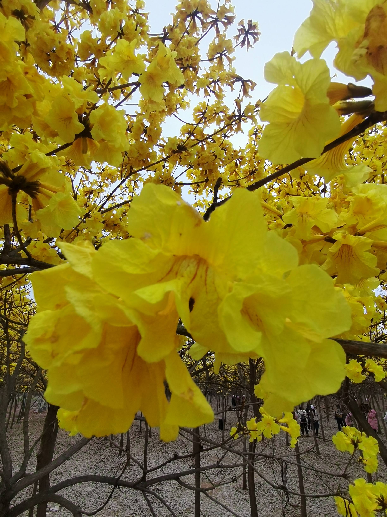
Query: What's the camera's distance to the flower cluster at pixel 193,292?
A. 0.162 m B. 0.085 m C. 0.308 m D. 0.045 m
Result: A
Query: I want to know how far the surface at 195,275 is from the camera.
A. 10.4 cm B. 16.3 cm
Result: B
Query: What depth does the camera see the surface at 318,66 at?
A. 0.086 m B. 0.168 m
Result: B
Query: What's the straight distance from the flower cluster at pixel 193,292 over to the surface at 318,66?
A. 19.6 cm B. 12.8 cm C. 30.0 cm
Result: B
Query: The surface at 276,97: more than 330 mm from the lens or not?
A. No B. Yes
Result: A
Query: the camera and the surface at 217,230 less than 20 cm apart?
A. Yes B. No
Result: A
